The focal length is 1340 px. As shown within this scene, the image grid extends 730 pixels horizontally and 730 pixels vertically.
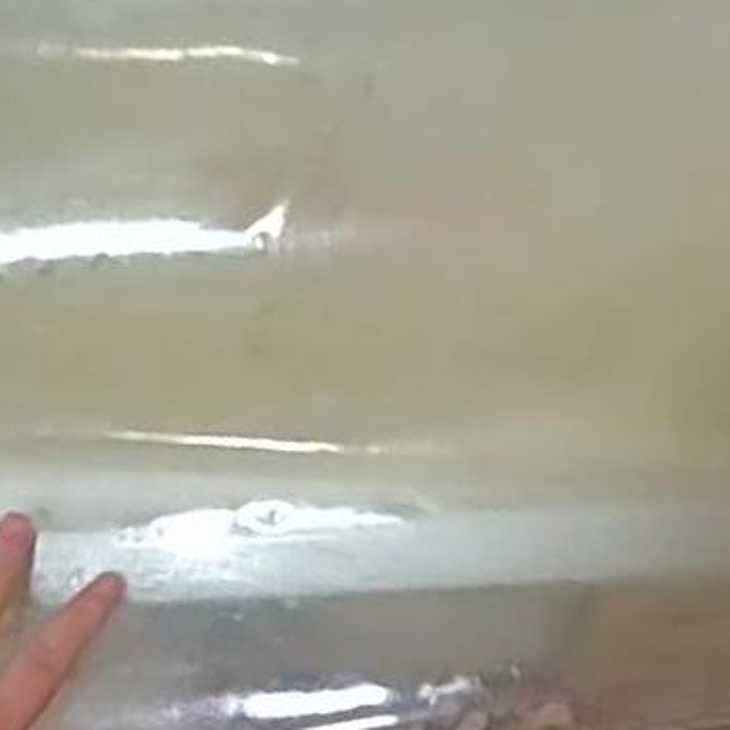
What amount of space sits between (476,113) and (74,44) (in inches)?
6.85

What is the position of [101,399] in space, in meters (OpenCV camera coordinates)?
(-0.113, 0.015, 0.596)

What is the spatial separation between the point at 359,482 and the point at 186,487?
7.8 centimetres

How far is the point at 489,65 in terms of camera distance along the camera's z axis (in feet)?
1.906

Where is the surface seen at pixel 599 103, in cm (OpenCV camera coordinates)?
(10.4, -11.7, 58.9)

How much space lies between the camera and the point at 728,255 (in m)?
0.603

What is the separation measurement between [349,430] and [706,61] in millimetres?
230

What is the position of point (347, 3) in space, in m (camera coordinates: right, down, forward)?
(-0.007, -0.156, 0.583)

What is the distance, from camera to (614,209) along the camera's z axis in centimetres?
59.7

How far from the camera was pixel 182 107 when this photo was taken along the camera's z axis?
1.964 ft

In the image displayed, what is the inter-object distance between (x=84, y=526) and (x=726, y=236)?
313mm

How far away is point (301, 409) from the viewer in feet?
1.948

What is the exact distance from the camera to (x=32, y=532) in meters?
0.552

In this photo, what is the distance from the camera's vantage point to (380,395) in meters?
0.590

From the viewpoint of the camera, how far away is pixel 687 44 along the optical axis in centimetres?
59.1

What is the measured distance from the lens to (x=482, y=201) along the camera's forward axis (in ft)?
1.937

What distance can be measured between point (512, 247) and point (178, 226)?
148 millimetres

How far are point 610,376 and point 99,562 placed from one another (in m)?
0.233
